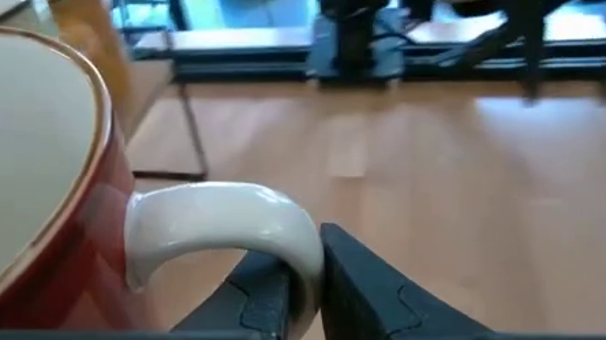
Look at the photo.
If I drew a straight line from the surface at (532, 313) to the surface at (305, 159), how long would it be?
a: 27.0 cm
b: 58.6 cm
c: 12.5 cm
d: 126.9 cm
Answer: a
Based on this photo, what's the distance between the surface at (199, 284) and the surface at (217, 306)?
a: 65.0 cm
b: 34.7 cm
c: 18.5 cm
Answer: b
Is the distance from the camera to the surface at (199, 284) smaller than the distance from the camera to the surface at (546, 105)?
a: No
b: Yes
Answer: b
From the camera, how far is the surface at (175, 182)?
a: 15.4 cm
b: 51.3 cm
c: 34.4 cm
d: 23.0 cm
Answer: b
Is the surface at (326, 105) nearer to the point the photo was taken from than the surface at (532, 313)?
a: No
b: Yes
Answer: a
please estimate depth for the surface at (217, 306)
a: 6.5 cm
b: 4.1 cm
c: 1.7 cm
d: 2.6 cm
Answer: a
Along the viewing direction, how far away is the surface at (305, 159)?
a: 80.7 cm
b: 52.4 cm
Answer: b
